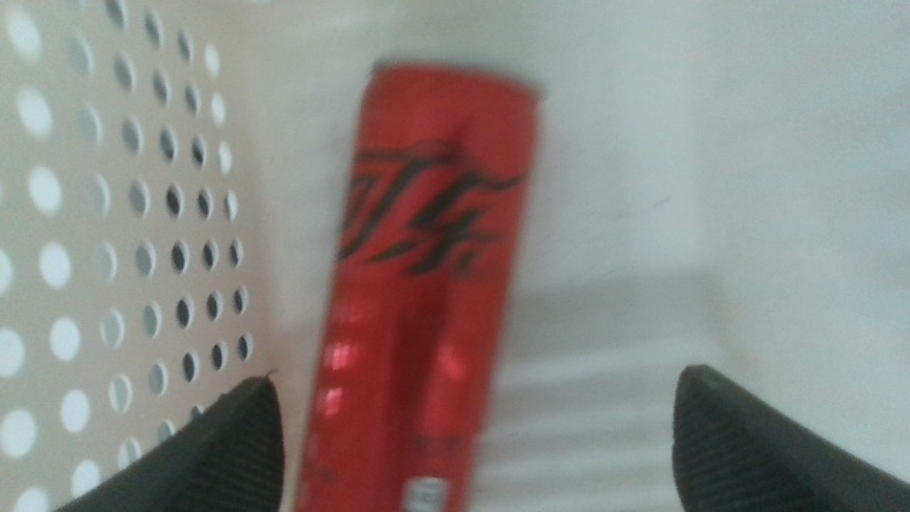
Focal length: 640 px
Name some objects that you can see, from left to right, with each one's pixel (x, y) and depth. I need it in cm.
red soda can: [442, 161], 17.3 cm
white perforated plastic basket: [721, 184], 22.2 cm

